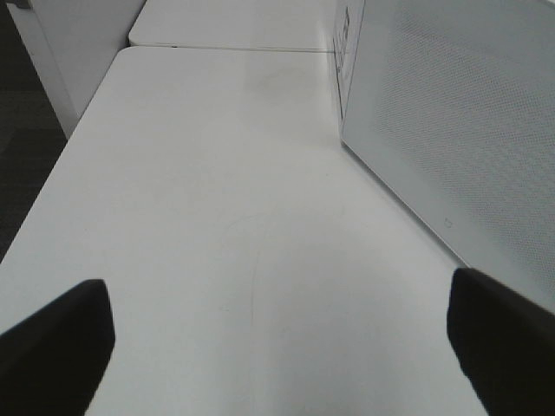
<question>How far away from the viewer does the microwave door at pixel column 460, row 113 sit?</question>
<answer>349 mm</answer>
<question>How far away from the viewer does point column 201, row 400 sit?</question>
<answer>339 mm</answer>
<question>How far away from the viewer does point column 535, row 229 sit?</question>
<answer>324 mm</answer>
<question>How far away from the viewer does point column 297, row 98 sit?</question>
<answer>612 mm</answer>
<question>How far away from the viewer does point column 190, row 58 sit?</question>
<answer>679 mm</answer>
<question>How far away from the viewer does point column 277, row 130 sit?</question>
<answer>564 mm</answer>
